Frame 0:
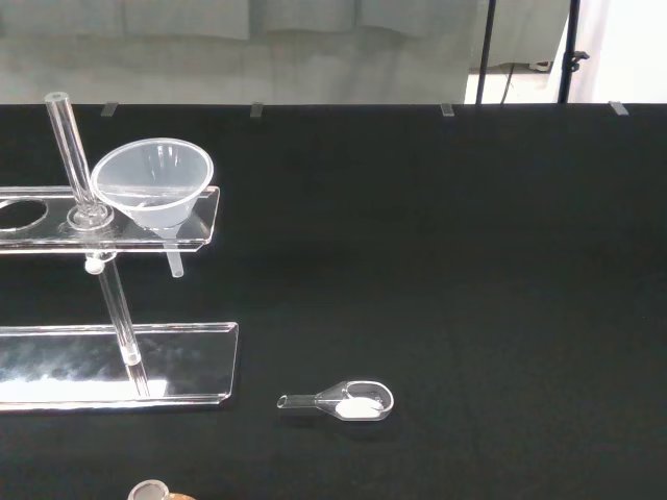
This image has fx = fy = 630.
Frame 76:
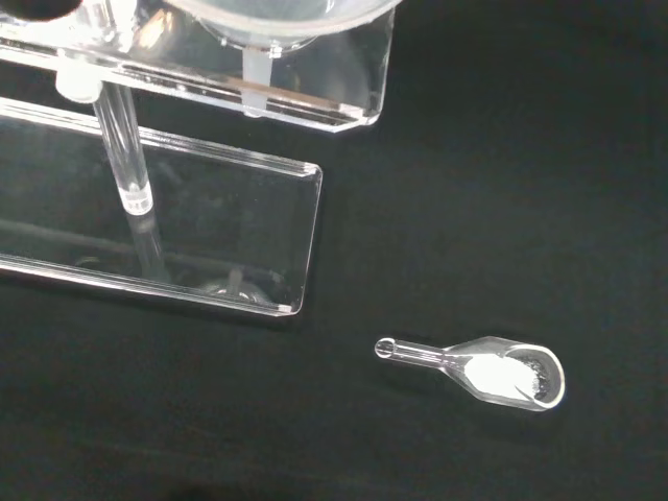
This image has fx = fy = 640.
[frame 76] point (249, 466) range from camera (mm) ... 324
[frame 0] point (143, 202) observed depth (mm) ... 512
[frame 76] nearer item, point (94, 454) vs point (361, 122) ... point (361, 122)
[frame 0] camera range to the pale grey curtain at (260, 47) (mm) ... 1175
